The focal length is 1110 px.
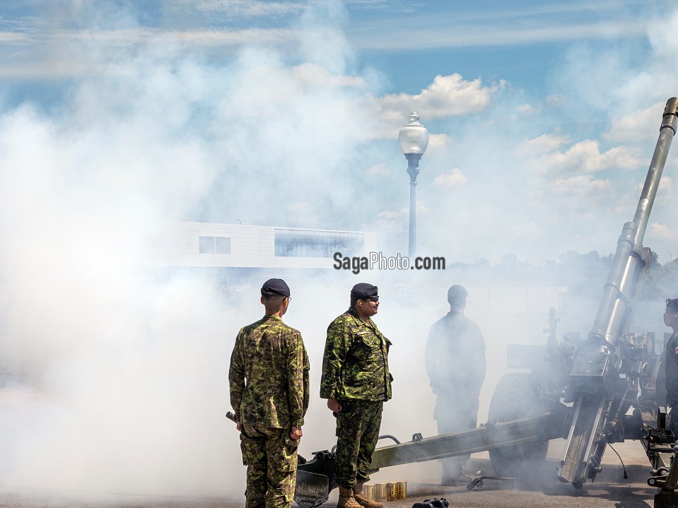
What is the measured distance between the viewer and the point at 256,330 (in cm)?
707

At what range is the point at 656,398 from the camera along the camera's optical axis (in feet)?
34.0

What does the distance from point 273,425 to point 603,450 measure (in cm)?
384

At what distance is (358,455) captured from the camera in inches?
334

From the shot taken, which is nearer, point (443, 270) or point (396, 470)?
point (396, 470)

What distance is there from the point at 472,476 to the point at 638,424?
1688 millimetres

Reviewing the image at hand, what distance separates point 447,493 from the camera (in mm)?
9614

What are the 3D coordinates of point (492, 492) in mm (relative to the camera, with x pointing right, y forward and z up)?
(1354, 9705, -2105)

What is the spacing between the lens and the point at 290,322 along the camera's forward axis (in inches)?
618

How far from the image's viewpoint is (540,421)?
9.74m

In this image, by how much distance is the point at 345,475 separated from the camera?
8.48m

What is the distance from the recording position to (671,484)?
735 centimetres

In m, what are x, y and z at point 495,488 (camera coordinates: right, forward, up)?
(1.41, 9.91, -2.12)

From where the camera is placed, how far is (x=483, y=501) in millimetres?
9134

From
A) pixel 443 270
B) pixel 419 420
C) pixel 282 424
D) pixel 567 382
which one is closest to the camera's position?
pixel 282 424

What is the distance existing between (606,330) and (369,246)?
21830mm

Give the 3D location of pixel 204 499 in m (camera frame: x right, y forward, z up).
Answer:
(-1.14, 9.43, -2.08)

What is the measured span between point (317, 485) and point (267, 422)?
1791 millimetres

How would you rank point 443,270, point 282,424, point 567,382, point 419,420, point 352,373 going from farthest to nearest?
1. point 443,270
2. point 419,420
3. point 567,382
4. point 352,373
5. point 282,424

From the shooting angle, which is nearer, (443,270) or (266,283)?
(266,283)

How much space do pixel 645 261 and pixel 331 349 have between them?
4.12m

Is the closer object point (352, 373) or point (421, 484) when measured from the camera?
point (352, 373)

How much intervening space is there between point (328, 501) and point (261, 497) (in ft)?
7.85
